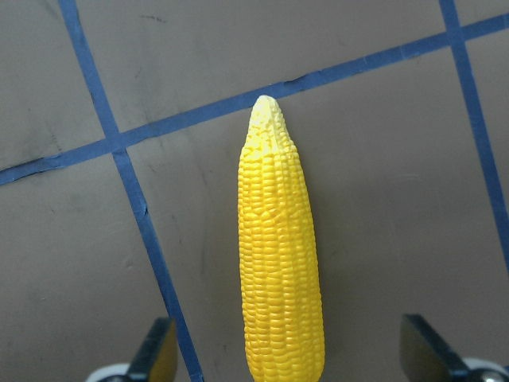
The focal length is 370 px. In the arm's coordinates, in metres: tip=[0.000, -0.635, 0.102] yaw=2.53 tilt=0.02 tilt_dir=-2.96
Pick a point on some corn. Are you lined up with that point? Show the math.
Corn: pixel (280, 286)
Going straight down, the gripper lands at: (277, 282)
Error right in the image ≈ 0.002 m
Error up in the image ≈ -0.002 m
Image right, in the arm's axes = (cos(yaw), sin(yaw)) = (cos(2.53), sin(2.53)) = (-0.819, 0.574)
Image up, in the arm's axes = (-sin(yaw), cos(yaw)) = (-0.574, -0.819)
Move = error right × image right + error up × image up = 0.002 × (-0.819, 0.574) + (-0.002) × (-0.574, -0.819) = (0.000, 0.003) m
New position = tip + move = (0.000, -0.635) + (0.000, 0.003) = (0.000, -0.632) m
Distance to move = √(0.000² + 0.003²) = 0.003 m
Lined up (within 0.02 m)? 0.003 < 0.02, so yes
